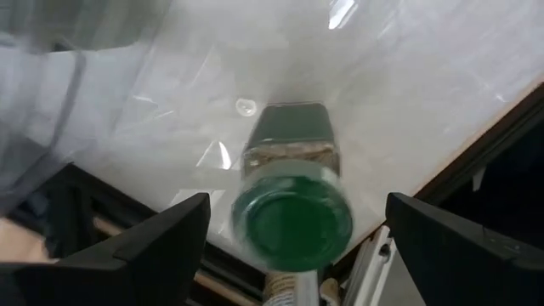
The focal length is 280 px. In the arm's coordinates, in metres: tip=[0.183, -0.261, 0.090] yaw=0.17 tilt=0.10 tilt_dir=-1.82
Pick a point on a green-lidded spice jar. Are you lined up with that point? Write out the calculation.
Green-lidded spice jar: pixel (292, 216)
Spot straight below the gripper: (299, 203)
Error right in the picture ≈ -0.003 m
Error up in the picture ≈ 0.005 m (as if seen from straight overhead; perspective puts the point's pixel below the landing spot)
Picture right, in the arm's axes = (cos(yaw), sin(yaw)) = (cos(0.17), sin(0.17)) = (0.986, 0.169)
Picture up, in the arm's axes = (-sin(yaw), cos(yaw)) = (-0.169, 0.986)
Move = error right * picture right + error up * picture up = -0.003 * (0.986, 0.169) + 0.005 * (-0.169, 0.986) = (-0.004, 0.004) m
New position = tip + move = (0.183, -0.261) + (-0.004, 0.004) = (0.179, -0.257) m
Length of the move = sqrt((-0.004)^2 + 0.004^2) = 0.006 m
Lined up (within 0.02 m)? 0.006 < 0.02, so yes
